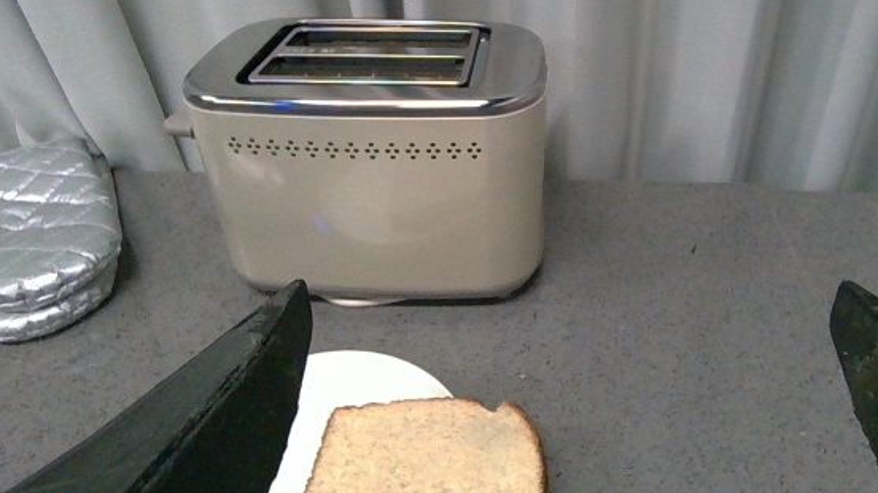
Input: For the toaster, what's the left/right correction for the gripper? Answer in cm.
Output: Left by 9.7 cm.
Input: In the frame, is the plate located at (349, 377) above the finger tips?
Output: No.
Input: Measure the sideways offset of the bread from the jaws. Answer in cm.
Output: Left by 5.8 cm.
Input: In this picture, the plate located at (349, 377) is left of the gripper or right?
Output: Left.
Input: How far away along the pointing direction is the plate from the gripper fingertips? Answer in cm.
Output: 21.9 cm.
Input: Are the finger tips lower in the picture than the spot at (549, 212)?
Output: Yes.
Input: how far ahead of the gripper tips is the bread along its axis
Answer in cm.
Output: 14.4 cm.
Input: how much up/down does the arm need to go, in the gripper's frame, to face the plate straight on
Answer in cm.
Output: Down by 27.5 cm.
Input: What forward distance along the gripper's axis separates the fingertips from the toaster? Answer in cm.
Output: 28.7 cm.
